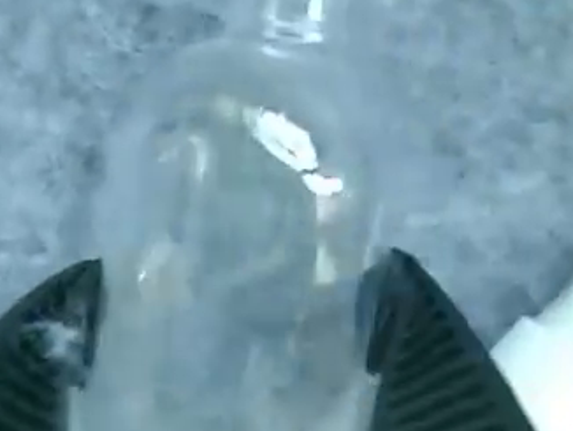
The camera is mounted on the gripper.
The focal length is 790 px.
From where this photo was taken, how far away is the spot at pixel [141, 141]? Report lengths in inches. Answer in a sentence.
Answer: Seen from the camera, the spot at pixel [141, 141] lies at a depth of 5 in.
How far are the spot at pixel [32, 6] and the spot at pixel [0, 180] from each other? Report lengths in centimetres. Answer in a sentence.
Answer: The spot at pixel [0, 180] lies at a distance from the spot at pixel [32, 6] of about 3 cm.
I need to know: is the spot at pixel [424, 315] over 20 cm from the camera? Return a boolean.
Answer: false
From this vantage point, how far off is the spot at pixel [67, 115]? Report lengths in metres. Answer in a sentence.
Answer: The range from the camera to the spot at pixel [67, 115] is 0.13 m.
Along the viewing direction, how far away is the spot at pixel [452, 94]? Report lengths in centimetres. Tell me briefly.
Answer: The spot at pixel [452, 94] sits 13 cm from the camera.
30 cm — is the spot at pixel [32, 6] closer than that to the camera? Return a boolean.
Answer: true
